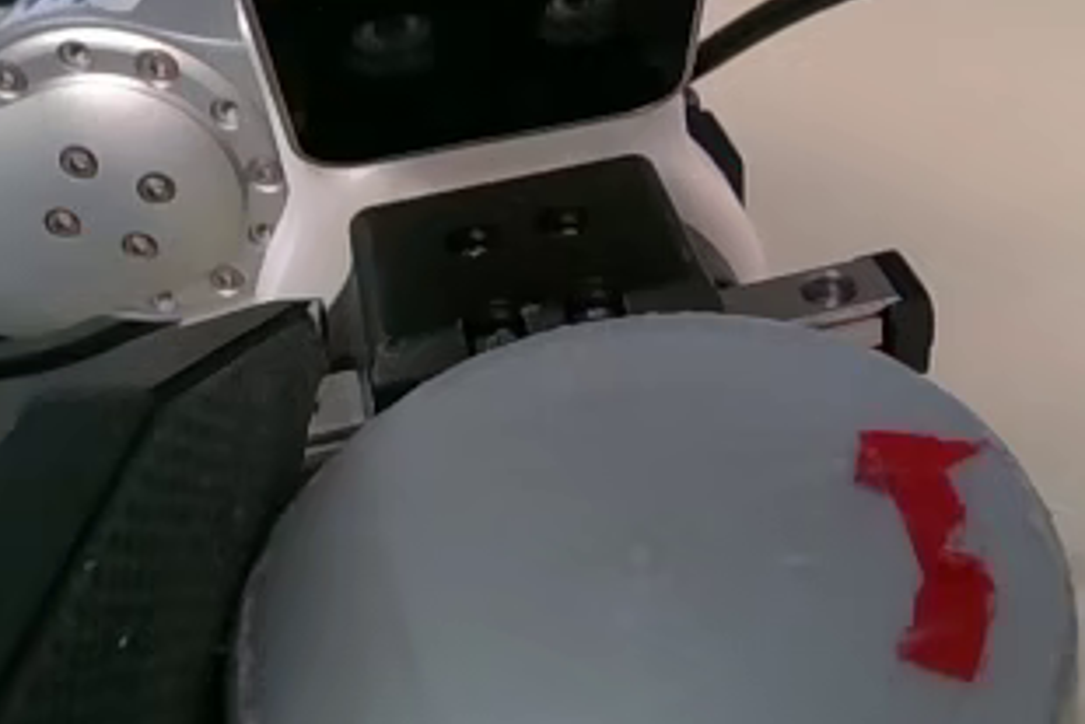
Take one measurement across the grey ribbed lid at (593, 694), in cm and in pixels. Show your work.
Real span ≈ 4.6 cm
Endpoints: (236, 694), (1072, 694)
Apparent span = 1072 - 236 = 836 px
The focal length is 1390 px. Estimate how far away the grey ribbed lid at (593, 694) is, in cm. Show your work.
Distance = focal length · real span / apparent span = 1390 · 4.6 / 836 = 7.6 cm
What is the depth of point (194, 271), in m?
0.229
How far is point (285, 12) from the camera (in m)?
0.123
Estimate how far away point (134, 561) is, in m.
0.066
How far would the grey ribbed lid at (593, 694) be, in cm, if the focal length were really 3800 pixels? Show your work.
Distance = focal length · real span / apparent span = 3800 · 4.6 / 836 = 20.9 cm
